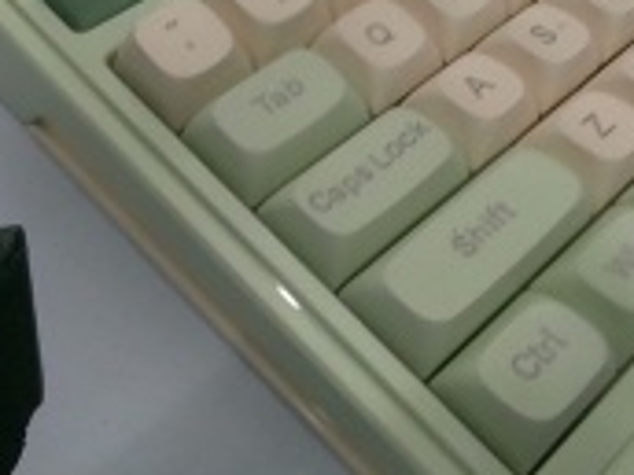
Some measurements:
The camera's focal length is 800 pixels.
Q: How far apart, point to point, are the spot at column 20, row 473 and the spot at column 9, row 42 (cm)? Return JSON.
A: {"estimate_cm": 7.4}
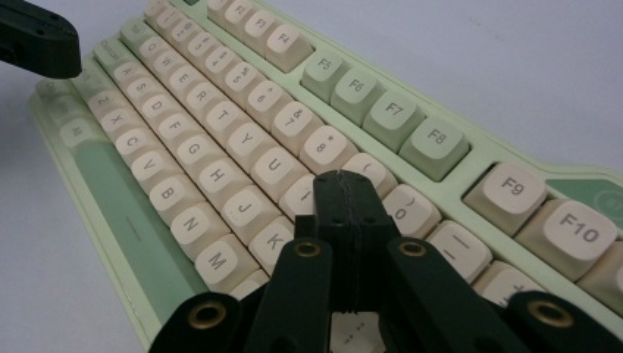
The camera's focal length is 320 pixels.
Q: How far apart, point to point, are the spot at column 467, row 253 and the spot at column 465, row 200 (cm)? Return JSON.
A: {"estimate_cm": 2.1}
